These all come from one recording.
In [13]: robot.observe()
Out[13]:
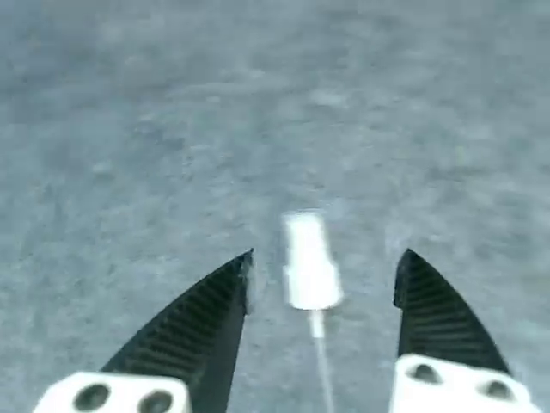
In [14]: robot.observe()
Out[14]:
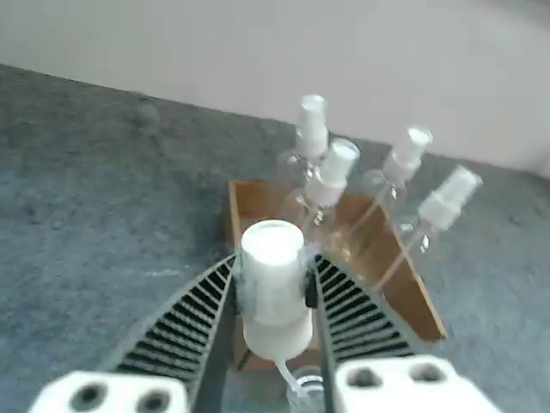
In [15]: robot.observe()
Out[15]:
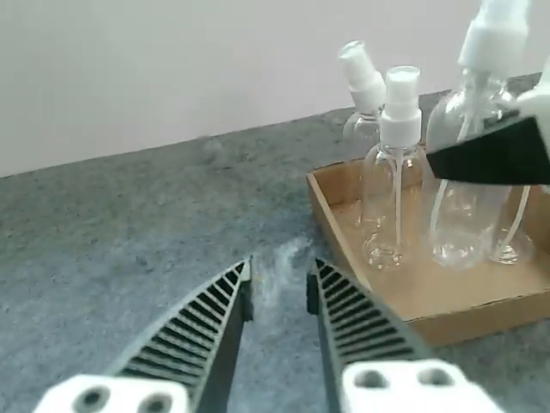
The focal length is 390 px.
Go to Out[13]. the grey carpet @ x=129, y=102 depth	179 mm
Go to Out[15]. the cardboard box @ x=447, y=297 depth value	264 mm
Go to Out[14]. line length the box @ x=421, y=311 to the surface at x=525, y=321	152 mm
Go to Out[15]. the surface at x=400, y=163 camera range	237 mm
